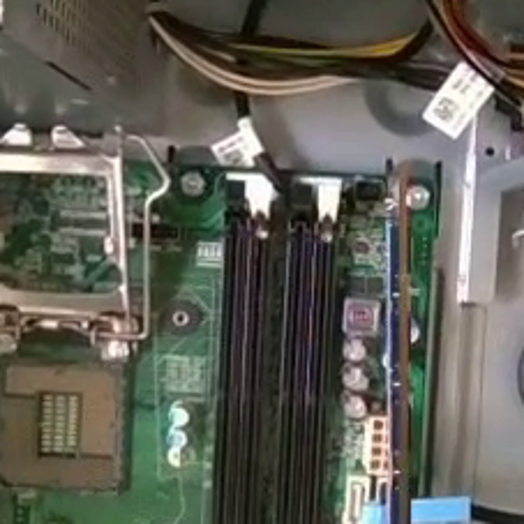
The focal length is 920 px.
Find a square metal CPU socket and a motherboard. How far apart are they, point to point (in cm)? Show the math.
Square metal CPU socket: pixel (61, 414), depth ≈ 29.6 cm
Motherboard: pixel (176, 485), depth ≈ 30.0 cm
Offset in the image plane ≈ 4.4 cm
Depth offset = 30.0 - 29.6 = 0.4 cm
Total distance = √(offset in the image plane² + depth offset²) = √(4.4² + 0.4²) = 4.4 cm
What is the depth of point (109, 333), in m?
0.29
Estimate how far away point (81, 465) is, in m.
0.30
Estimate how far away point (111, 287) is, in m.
0.29
